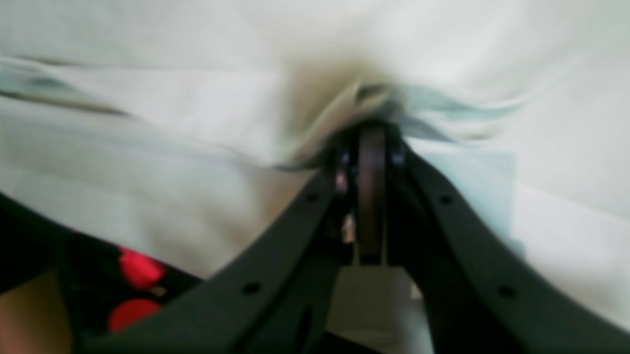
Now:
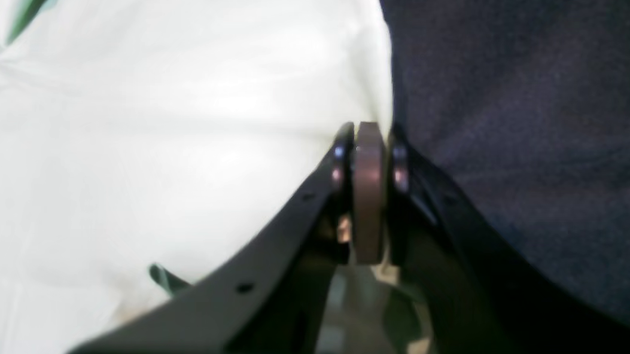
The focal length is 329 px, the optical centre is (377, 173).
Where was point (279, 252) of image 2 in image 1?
on the gripper
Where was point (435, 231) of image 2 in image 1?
on the gripper
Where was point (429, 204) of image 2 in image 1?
on the gripper
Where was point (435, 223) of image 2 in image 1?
on the gripper
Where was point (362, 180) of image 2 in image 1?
moved
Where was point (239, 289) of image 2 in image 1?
on the gripper
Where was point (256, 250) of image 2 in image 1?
on the gripper
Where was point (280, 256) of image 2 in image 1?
on the gripper
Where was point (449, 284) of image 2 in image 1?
on the gripper
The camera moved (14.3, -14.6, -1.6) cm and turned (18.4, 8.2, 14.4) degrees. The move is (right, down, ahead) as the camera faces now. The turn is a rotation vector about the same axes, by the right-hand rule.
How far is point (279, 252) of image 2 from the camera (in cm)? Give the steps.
Same point in image 1: it moves with the camera, so can't triangulate
Depth by eye: about 6.6 cm
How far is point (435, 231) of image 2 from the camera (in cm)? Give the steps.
Same point in image 1: it moves with the camera, so can't triangulate
Depth by eye: about 7.7 cm
